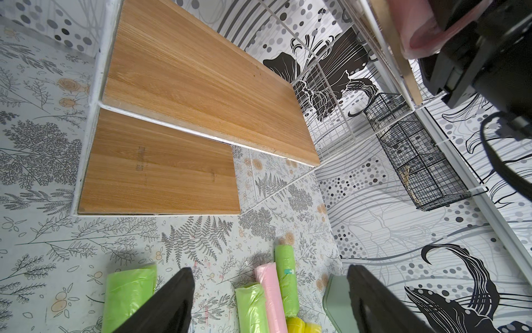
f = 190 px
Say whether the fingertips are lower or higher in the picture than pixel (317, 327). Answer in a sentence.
In the picture, the fingertips appear higher than pixel (317, 327).
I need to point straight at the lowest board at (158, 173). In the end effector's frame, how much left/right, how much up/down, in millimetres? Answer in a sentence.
Move the gripper 221 millimetres left and 91 millimetres down.
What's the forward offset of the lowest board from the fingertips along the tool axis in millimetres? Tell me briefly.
267 millimetres in the pointing direction.
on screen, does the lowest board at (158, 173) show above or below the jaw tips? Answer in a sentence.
The lowest board at (158, 173) appears above the jaw tips in the image.
